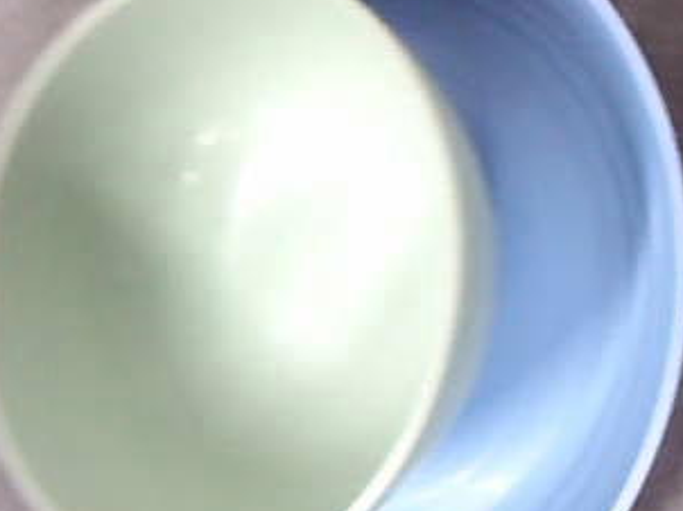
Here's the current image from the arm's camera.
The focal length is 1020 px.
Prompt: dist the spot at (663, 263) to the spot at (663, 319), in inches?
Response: About 0.5 in

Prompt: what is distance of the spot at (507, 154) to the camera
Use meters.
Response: About 0.254 m

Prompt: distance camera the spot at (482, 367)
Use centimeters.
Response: About 25.3 cm

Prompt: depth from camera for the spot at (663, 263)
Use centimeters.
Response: About 21.4 cm

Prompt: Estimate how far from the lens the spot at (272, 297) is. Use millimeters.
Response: About 290 mm

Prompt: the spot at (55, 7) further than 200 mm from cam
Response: Yep

